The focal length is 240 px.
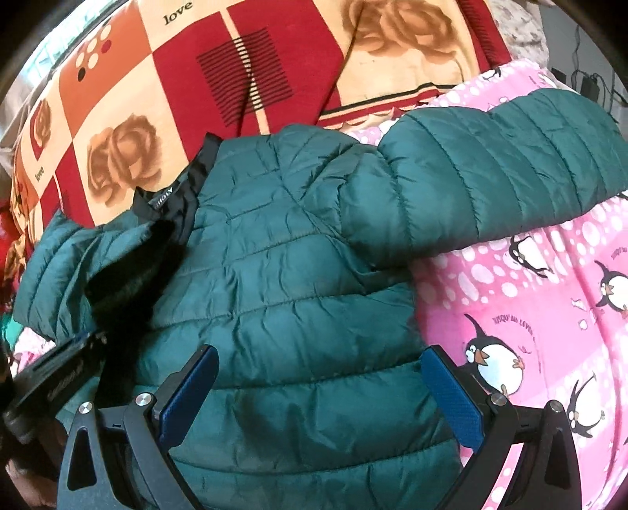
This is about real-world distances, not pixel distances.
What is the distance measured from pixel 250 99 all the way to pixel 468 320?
351 millimetres

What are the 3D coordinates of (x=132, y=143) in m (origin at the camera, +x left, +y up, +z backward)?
(0.299, 0.219, -0.262)

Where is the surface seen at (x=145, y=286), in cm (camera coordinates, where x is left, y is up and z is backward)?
(13.9, -0.7, -16.1)

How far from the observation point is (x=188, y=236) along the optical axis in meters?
0.213

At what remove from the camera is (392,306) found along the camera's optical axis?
0.422 feet

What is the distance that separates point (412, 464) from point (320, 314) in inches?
3.74

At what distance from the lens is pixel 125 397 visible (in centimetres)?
12.4

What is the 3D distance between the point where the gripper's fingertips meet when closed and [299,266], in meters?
0.053

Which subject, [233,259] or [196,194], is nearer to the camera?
[233,259]

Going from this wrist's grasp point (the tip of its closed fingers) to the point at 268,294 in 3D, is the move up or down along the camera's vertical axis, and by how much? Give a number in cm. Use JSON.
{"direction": "up", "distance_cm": 2.6}

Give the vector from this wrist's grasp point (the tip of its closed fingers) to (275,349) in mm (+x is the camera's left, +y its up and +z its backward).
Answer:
(24, -3, 0)

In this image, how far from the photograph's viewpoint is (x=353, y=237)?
14.8 cm

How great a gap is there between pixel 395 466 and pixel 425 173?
16.3 centimetres

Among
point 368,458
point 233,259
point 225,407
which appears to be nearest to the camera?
point 368,458

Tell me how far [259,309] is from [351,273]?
2.42 inches

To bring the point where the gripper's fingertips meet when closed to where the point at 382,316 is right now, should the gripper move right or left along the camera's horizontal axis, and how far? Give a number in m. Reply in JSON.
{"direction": "right", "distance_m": 0.034}

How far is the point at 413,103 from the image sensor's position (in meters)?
0.248

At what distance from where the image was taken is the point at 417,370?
0.345 feet

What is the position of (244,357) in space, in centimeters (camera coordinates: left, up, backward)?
(4.2, -4.6, -13.0)

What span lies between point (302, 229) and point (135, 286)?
140mm

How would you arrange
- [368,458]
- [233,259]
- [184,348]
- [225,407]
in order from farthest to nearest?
1. [233,259]
2. [184,348]
3. [225,407]
4. [368,458]

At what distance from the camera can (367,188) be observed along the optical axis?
145 mm

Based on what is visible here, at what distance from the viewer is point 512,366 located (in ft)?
0.356

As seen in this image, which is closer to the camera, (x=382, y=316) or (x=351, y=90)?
(x=382, y=316)

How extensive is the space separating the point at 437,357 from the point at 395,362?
24 mm

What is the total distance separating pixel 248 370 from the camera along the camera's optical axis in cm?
12.5

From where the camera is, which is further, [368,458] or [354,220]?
[354,220]
